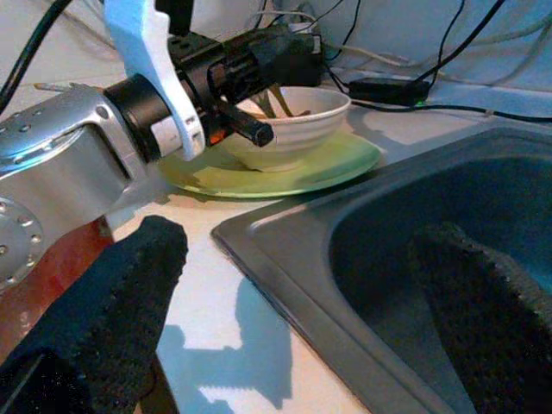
What's the distance from my viewpoint to the light green plate @ (289, 182)? Answer in a sentence.

The estimated depth of the light green plate @ (289, 182) from the camera is 324 mm.

Is the white bowl @ (293, 120) nearer to the point the photo was taken from than the point at (356, 25)?

yes

From where this photo was taken, how far away is the point at (268, 78)? Answer in a sentence.

Looking through the camera, the point at (268, 78) is about 239 mm away.

How far is the white bowl @ (293, 120) located from the point at (268, 78)? Answer in a sentence.

The Euclidean distance from the white bowl @ (293, 120) to the point at (268, 78) measures 54 mm.

Estimate the true distance between the point at (291, 211) and the light green plate @ (289, 182). Answer in a sentence.

The point at (291, 211) and the light green plate @ (289, 182) sit about 46 mm from each other.

How far into the scene is the point at (35, 193), counting from the camera? Answer in a sentence.

The point at (35, 193) has a depth from the camera of 160 mm.

Is the point at (291, 211) less than 400 mm out from the lens?

yes

How far is the point at (356, 25) from the point at (367, 90)? Reply in plain English.

Straight-line distance, the point at (356, 25) to the point at (367, 90): 156 mm.

